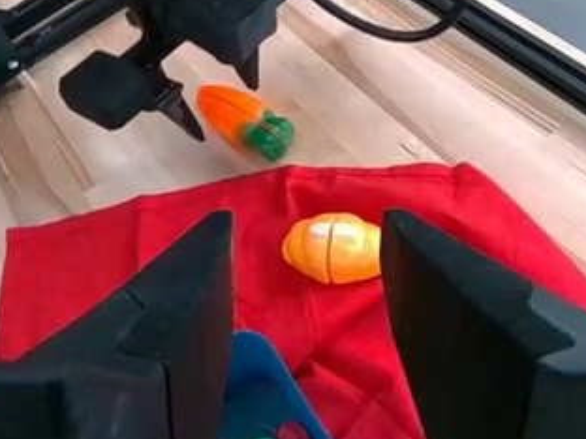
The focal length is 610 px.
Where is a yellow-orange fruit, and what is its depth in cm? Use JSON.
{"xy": [331, 244], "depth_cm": 37.6}
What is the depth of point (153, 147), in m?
0.491
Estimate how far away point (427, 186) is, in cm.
40.2
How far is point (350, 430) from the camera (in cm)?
33.4
